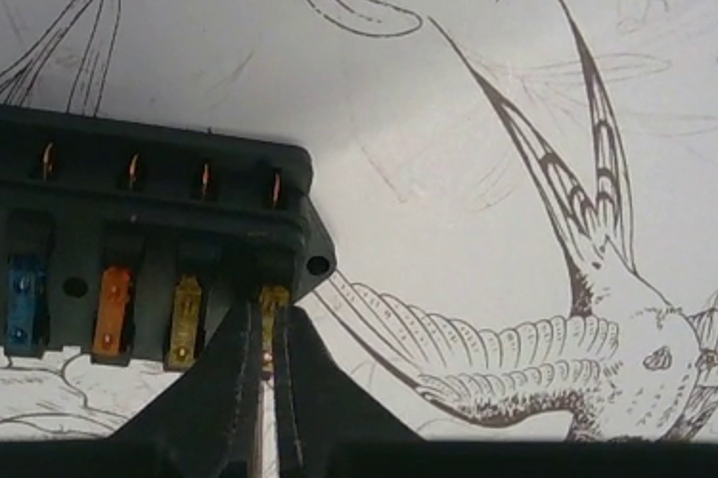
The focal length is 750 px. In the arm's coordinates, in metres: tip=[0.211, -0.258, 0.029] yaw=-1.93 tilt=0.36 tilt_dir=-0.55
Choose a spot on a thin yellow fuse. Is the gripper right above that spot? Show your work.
Thin yellow fuse: at (186, 306)
Where the gripper would land: (245, 292)
Offset right in the image ≈ -0.012 m
Offset up in the image ≈ 0.001 m
Image right, in the arm's axes = (cos(yaw), sin(yaw)) = (cos(-1.93), sin(-1.93)) = (-0.352, -0.936)
Image up, in the arm's axes = (-sin(yaw), cos(yaw)) = (0.936, -0.352)
Move = offset right × image right + offset up × image up = -0.012 × (-0.352, -0.936) + 0.001 × (0.936, -0.352) = (0.005, 0.011) m
New position = tip + move = (0.211, -0.258) + (0.005, 0.011) = (0.216, -0.247) m
Length of the move = √(0.005² + 0.011²) = 0.012 m
Lined up (within 0.02 m)? 0.012 < 0.02, so yes
